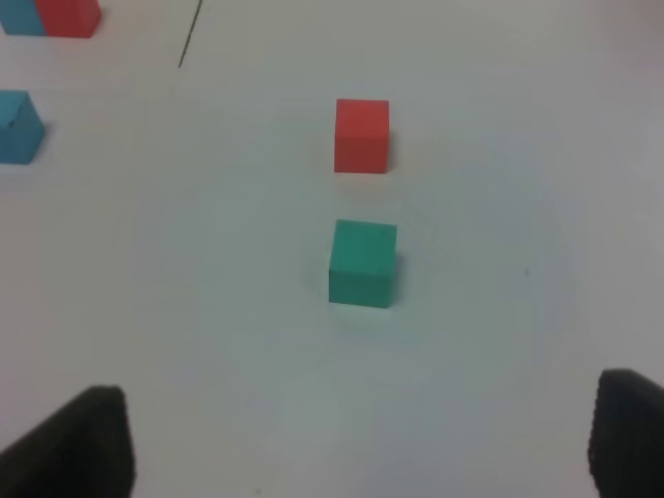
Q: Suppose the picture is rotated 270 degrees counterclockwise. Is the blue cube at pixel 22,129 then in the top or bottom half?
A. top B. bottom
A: A
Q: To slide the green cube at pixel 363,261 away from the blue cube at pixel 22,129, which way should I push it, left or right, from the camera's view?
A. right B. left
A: A
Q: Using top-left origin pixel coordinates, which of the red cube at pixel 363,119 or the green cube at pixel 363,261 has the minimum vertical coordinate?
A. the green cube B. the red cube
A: B
